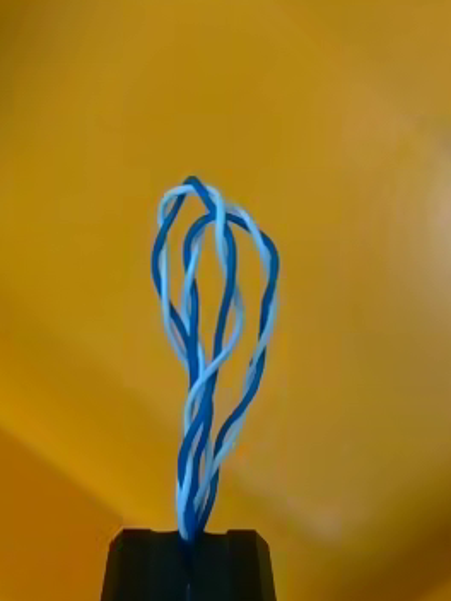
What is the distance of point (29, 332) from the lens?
0.846 feet

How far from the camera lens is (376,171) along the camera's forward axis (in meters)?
0.23

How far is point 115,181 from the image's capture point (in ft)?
0.76

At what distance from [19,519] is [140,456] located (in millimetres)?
52

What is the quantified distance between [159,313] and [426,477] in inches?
5.10

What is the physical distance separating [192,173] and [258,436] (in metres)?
0.11

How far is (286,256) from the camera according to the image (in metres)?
0.25

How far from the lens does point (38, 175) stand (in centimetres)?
23.1

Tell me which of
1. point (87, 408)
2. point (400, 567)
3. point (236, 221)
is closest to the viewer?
point (236, 221)

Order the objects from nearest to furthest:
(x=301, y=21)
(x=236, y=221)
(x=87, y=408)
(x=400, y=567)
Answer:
(x=301, y=21)
(x=236, y=221)
(x=87, y=408)
(x=400, y=567)

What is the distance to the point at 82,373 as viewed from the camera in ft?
0.87

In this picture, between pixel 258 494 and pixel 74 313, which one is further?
pixel 258 494

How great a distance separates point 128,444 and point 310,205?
0.402ft

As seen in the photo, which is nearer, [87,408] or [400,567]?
[87,408]

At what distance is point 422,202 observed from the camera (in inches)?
9.35

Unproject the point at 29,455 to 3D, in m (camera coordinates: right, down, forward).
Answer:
(-0.080, 0.063, 0.280)

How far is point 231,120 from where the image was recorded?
0.736 feet

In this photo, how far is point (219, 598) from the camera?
9.5 cm

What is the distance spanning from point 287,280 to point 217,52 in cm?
8.6

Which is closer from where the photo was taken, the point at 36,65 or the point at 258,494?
the point at 36,65

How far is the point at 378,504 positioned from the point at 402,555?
1.17 inches

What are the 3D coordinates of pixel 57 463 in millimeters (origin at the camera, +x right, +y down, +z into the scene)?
(-70, 67, 284)

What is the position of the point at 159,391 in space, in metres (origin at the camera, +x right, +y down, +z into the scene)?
(-0.026, 0.035, 0.270)
